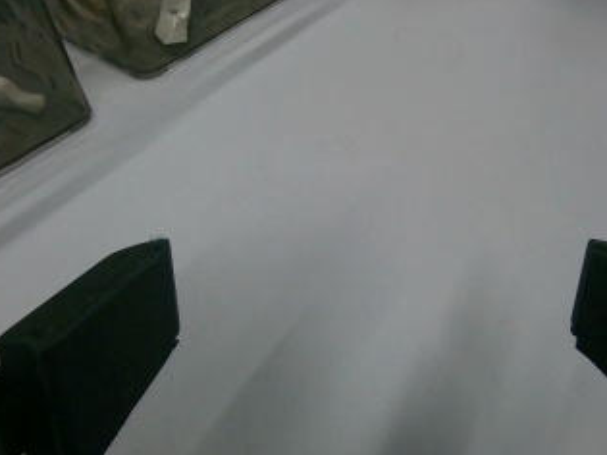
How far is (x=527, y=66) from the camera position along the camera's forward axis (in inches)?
8.97

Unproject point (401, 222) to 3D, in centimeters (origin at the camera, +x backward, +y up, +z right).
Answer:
(-16.1, 0.2, 3.9)

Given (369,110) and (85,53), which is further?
(85,53)

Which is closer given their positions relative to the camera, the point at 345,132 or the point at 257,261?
the point at 257,261

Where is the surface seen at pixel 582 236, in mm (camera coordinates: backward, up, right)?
(-158, -3, 112)

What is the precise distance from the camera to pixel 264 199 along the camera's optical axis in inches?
6.60

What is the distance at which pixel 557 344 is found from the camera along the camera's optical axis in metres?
0.132

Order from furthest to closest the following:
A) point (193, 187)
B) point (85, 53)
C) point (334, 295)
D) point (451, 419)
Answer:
point (85, 53), point (193, 187), point (334, 295), point (451, 419)

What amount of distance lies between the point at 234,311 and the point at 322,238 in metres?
0.042

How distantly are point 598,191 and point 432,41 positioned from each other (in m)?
0.128

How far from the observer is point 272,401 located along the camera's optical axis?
0.122 m

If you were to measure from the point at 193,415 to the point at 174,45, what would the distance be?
17.4 cm

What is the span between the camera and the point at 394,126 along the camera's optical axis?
0.195 metres

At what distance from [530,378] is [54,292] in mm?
156

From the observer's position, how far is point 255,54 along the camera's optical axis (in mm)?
228

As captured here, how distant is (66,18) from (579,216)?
25.3 cm

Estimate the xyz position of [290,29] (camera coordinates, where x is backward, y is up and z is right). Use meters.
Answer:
(-0.245, 0.115, -0.008)

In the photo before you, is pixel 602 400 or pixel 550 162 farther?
pixel 550 162

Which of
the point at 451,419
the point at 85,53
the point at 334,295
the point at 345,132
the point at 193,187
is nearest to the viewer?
the point at 451,419

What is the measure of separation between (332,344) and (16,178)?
14.0 cm

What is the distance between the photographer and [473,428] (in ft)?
0.383

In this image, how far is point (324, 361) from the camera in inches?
5.08

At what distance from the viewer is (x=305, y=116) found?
0.198 meters
